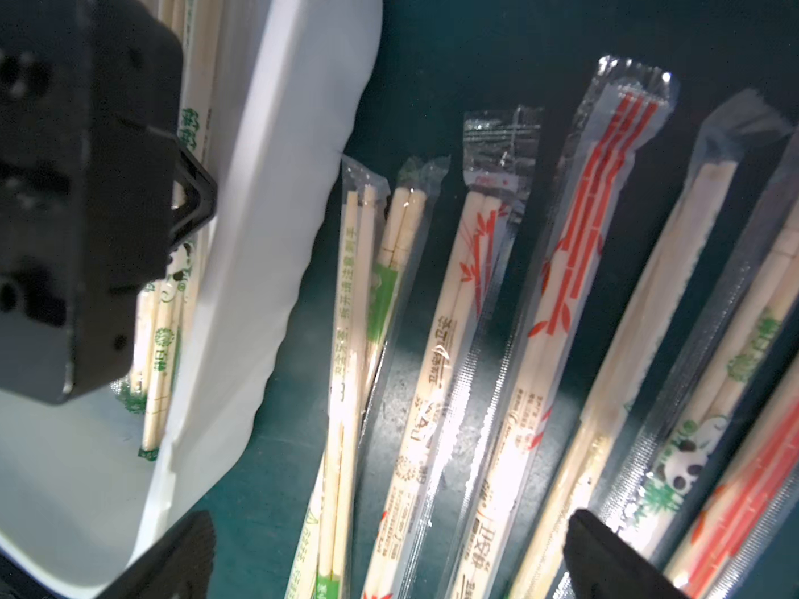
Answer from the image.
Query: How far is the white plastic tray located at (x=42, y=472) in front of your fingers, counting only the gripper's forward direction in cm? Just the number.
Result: 5.5
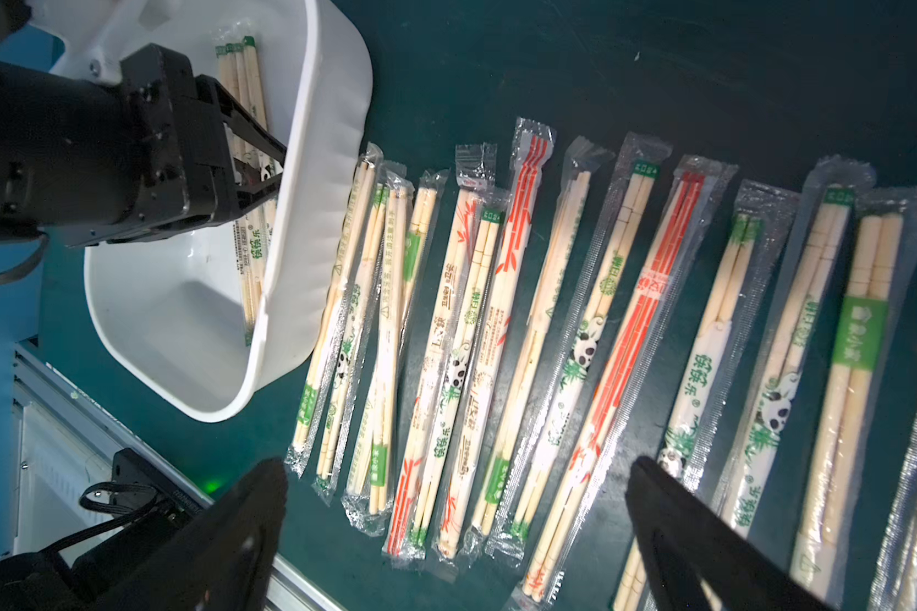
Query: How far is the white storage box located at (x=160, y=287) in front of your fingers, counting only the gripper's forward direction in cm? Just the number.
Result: 18.5
